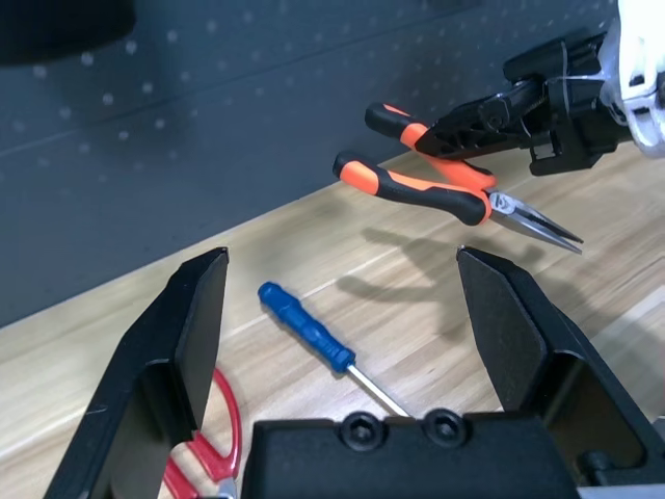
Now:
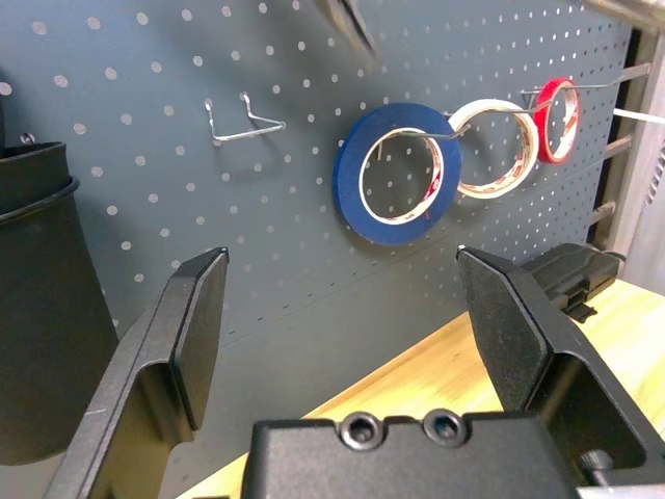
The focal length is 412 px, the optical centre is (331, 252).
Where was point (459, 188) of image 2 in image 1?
out of view
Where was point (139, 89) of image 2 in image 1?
out of view
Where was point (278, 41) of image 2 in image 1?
out of view
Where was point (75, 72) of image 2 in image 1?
out of view
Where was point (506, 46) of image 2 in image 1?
out of view
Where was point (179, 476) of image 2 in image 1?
[200, 227]
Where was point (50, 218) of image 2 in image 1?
out of view
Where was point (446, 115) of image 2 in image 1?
out of view
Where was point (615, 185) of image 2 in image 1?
out of view
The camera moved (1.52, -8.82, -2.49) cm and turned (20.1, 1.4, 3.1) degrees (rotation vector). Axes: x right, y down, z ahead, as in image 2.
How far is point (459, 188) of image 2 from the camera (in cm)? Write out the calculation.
In image 1: out of view, so can't triangulate
Depth by eye ~ 40.0 cm
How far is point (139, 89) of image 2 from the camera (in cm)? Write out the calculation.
In image 1: out of view, so can't triangulate
Depth by eye ~ 23.1 cm
